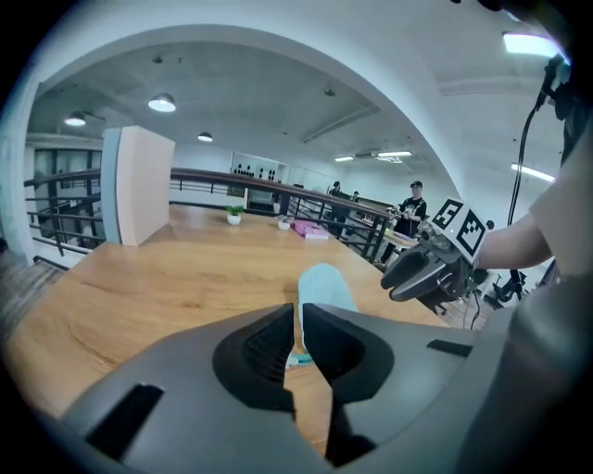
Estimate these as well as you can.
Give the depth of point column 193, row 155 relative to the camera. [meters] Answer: 4.17 m
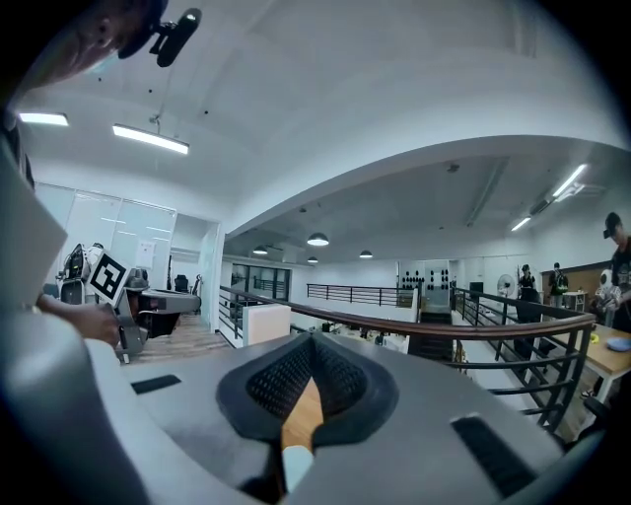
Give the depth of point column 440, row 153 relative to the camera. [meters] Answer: 0.74 m
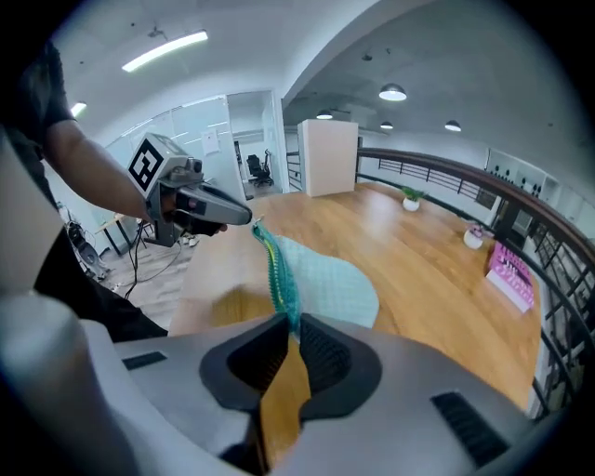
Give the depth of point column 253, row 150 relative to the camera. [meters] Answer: 4.20 m
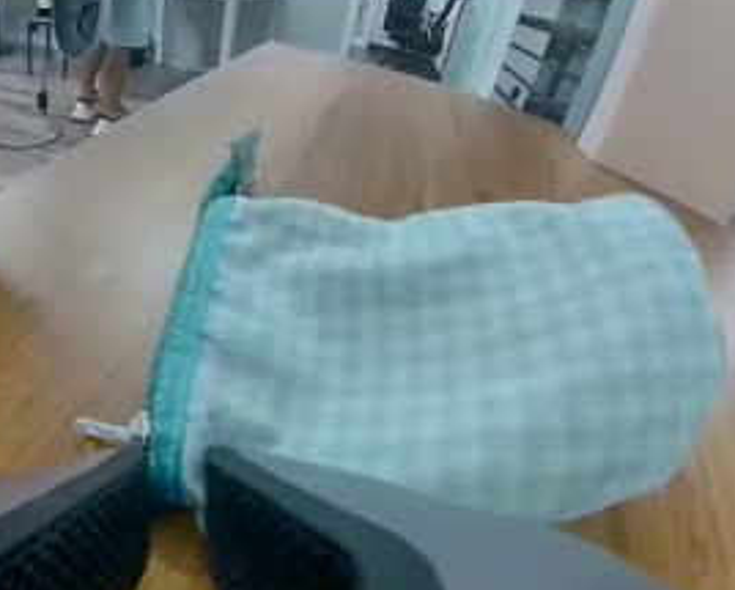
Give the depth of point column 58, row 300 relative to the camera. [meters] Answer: 0.13 m
